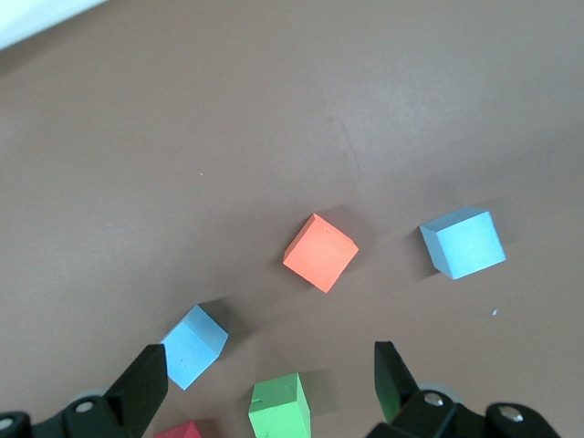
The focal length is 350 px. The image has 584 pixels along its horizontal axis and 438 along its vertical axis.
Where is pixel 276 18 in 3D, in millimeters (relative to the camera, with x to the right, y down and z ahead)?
(-20, -239, 415)

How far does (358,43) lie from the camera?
1.365 feet

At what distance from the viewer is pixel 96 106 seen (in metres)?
0.43

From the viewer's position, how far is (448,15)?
410 mm

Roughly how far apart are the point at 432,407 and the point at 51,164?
19.71 inches

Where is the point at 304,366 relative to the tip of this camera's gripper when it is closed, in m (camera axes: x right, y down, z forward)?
(0.024, 0.133, 0.300)

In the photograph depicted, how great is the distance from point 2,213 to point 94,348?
8.30 inches

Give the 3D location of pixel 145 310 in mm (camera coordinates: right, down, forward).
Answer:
(-195, 118, 460)

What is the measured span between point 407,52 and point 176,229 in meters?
0.35

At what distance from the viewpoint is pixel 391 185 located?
0.43 metres

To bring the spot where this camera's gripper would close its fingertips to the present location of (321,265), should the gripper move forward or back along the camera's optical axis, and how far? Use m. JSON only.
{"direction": "forward", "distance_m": 0.224}

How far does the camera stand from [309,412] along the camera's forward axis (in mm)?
462

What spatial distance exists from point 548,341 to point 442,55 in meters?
0.39

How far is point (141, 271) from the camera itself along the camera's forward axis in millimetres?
455

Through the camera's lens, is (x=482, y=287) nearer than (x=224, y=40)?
No

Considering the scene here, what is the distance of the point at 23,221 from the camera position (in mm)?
450

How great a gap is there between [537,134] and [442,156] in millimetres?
118

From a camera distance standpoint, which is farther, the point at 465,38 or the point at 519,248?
the point at 519,248

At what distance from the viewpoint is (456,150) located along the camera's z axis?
1.403ft

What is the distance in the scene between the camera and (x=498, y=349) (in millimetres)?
455

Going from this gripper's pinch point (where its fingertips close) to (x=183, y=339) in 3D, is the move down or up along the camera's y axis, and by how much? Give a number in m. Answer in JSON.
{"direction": "down", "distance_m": 0.077}

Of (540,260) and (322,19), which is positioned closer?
(322,19)

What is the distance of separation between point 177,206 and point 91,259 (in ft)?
0.44

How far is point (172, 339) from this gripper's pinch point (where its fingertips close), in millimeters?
282

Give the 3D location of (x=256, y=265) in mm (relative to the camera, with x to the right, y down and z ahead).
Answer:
(-47, 57, 450)
